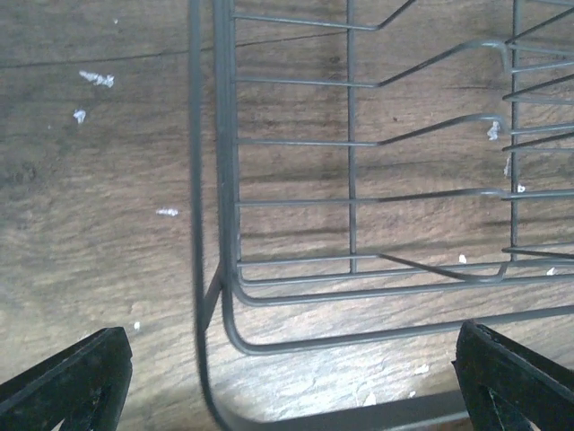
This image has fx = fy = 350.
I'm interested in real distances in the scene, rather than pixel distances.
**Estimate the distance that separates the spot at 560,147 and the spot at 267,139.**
20.8 centimetres.

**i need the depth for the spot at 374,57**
20.3 centimetres.

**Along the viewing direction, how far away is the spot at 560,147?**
24.3 centimetres.

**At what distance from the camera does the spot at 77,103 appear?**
16.4 centimetres.

